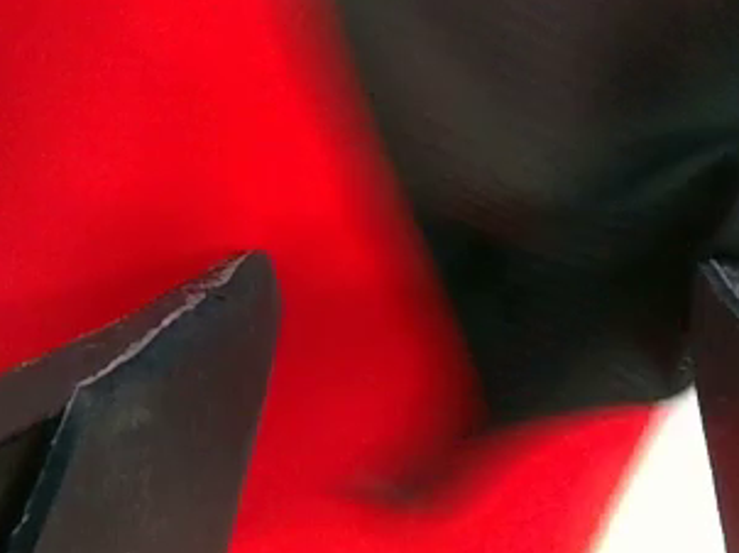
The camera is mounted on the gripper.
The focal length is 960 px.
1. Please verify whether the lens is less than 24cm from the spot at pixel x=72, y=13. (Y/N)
Y
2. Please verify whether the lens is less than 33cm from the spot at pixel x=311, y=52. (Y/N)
Y
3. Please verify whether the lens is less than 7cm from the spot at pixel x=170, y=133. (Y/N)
N
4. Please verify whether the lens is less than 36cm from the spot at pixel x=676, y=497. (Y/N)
Y
